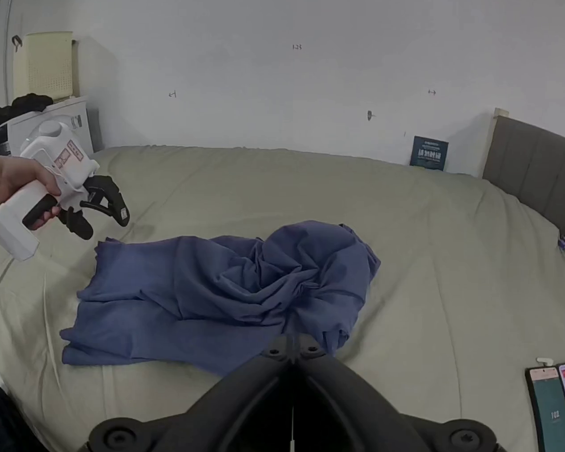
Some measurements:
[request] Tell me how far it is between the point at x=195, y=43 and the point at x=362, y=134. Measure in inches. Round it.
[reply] 37 inches
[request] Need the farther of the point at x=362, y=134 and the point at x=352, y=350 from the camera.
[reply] The point at x=362, y=134
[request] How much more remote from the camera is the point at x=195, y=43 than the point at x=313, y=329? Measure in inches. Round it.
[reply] 28 inches
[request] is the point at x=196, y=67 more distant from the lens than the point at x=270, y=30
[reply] Yes
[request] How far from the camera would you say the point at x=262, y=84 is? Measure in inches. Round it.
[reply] 41 inches
